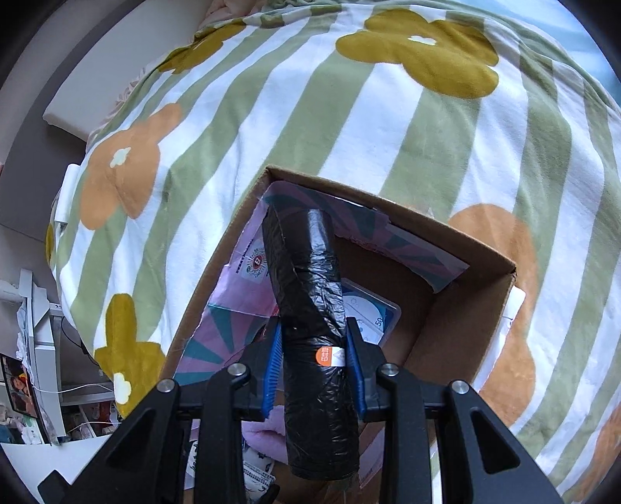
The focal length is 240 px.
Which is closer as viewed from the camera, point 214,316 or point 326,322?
point 326,322

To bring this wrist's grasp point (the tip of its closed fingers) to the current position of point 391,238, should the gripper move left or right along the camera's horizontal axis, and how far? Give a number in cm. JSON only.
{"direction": "right", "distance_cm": 5.2}

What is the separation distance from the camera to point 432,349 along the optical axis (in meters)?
0.144

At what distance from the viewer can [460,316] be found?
0.129m

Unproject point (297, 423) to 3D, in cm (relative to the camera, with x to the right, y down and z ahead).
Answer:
(-0.6, 7.2, 9.0)

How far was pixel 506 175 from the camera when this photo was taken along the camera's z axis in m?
0.174

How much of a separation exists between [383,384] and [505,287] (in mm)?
86

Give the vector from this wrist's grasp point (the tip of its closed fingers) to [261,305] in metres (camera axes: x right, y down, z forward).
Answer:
(-0.042, -0.002, 0.065)

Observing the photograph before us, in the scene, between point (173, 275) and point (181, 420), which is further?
point (173, 275)

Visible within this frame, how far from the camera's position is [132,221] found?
0.955ft

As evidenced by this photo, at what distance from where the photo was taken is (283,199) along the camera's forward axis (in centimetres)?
16.8

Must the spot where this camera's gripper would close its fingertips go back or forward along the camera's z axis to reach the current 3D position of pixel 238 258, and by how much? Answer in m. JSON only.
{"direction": "forward", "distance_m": 0.025}

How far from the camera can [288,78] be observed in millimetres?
251

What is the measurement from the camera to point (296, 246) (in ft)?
0.384

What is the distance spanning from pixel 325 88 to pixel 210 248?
0.242 meters

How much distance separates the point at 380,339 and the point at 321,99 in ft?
0.875

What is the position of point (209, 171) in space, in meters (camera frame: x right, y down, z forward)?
(-0.131, -0.122, 0.273)

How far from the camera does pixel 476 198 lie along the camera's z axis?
18.7 cm

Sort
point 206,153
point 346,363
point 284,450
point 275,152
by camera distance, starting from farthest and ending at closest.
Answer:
point 206,153 → point 275,152 → point 284,450 → point 346,363

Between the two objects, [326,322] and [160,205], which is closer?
[326,322]

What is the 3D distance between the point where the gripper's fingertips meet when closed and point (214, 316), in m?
0.072

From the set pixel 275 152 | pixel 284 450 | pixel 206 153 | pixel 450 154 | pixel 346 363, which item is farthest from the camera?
pixel 206 153

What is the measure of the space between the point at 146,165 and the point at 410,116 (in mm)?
365

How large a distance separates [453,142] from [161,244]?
0.385 m

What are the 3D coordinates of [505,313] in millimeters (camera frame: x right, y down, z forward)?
(102, 25, 91)

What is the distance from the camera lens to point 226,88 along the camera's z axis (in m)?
0.290

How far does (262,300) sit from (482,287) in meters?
0.164
